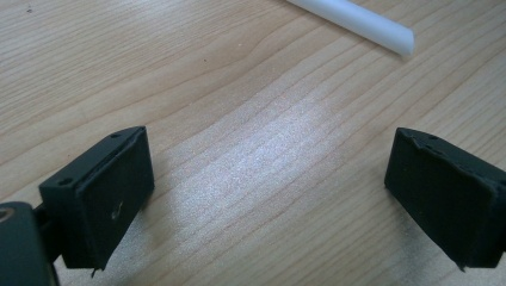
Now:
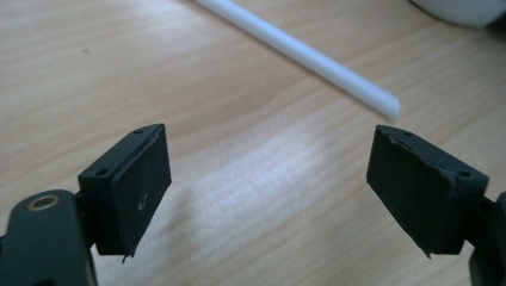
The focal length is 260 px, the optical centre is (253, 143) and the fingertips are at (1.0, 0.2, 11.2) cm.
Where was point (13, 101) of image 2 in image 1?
out of view
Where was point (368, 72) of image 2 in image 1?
[372, 3]
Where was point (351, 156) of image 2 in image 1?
[358, 104]
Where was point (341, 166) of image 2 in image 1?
[346, 116]
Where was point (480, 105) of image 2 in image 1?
out of view
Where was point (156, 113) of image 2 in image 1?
[120, 75]
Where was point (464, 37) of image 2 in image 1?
out of view
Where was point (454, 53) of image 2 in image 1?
out of view
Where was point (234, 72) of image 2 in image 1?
[210, 19]
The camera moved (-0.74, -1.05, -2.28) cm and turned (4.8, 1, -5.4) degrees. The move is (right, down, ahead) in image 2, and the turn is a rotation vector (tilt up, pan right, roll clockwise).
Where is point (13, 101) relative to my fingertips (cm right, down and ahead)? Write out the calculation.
Same point in image 1: out of view, so can't triangulate
Estimated depth ≈ 14.0 cm
Right of the camera = (x - centre x) × depth / focal length = (13 - 253) × 14.0 / 260 = -12.9 cm
Down from the camera = (y - centre y) × depth / focal length = (101 - 143) × 14.0 / 260 = -2.3 cm
Offset = (right, down, depth) - fingertips = (-12.9, -2.3, 14.0) - (1.0, 0.2, 11.2) = (-13.9, -2.5, 2.8) cm
Between the fingers? no
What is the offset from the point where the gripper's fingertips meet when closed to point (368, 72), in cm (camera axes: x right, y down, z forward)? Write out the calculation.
Same point in image 1: (372, 3)
Lens distortion: small
With the camera's turn undone = (372, 3) rotated by (-4.8, -1, 5.4) degrees = (373, 42)
Disparity in y = 42 - 72 = -30 px
Pixels from centre = 42 - 143 = -101 px
Depth = (focal length × move down - pixels from centre × move ahead) / disparity = (260 × (-1.05) - (-101) × (-2.28)) / (-30) = (-273 - 230.28) / (-30) = -503.28 / (-30) = 16.8 cm
Right of the camera = (x - centre x) × depth / focal length = (368 - 253) × 16.8 / 260 = 7.4 cm
Down from the camera = (y - centre y) × depth / focal length = (72 - 143) × 16.8 / 260 = -4.6 cm
Offset = (right, down, depth) - fingertips = (7.4, -4.6, 16.8) - (1.0, 0.2, 11.2) = (6.4, -4.8, 5.6) cm
Between the fingers? no
